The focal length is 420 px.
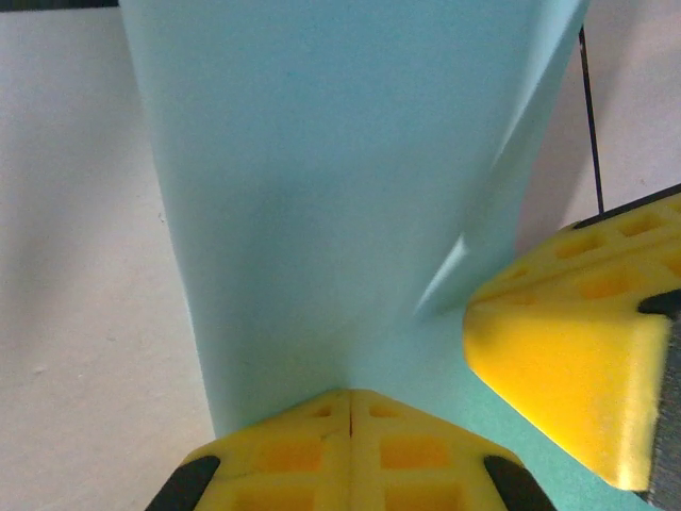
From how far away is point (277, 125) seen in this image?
79 mm

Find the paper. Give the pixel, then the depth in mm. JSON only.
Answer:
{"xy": [319, 192], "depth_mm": 85}

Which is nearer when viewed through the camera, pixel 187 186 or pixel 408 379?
pixel 187 186

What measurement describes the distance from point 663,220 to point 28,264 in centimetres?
11.7

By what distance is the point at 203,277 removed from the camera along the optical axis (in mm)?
75

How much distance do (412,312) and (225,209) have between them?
0.053 m

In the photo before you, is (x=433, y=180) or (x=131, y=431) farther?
(x=433, y=180)

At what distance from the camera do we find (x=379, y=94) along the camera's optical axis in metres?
0.092

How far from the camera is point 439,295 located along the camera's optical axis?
10.9 cm

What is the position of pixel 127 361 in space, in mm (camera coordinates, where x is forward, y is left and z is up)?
(69, 35, -17)

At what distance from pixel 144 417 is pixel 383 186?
0.065 metres

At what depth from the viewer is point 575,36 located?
139 mm

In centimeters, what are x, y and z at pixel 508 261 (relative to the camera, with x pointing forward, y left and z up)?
(12.6, -5.1, -0.1)

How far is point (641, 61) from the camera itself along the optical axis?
0.168 meters

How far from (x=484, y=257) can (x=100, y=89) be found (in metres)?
0.099

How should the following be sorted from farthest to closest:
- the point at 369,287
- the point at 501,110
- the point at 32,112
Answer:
1. the point at 501,110
2. the point at 369,287
3. the point at 32,112

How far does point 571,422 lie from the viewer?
0.246 ft

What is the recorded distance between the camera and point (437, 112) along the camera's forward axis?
0.102m
